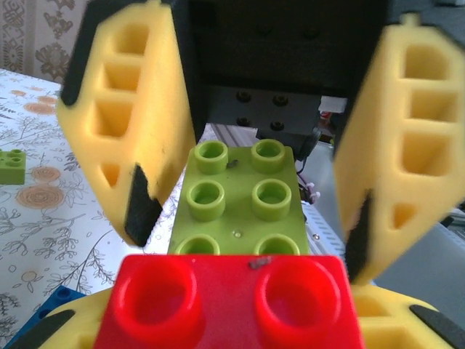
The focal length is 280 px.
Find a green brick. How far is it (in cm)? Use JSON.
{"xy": [11, 166], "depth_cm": 27.0}
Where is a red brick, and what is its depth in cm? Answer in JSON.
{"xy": [228, 305], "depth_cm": 5.0}
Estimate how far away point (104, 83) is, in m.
0.076
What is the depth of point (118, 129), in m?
0.079
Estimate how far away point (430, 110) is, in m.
0.069
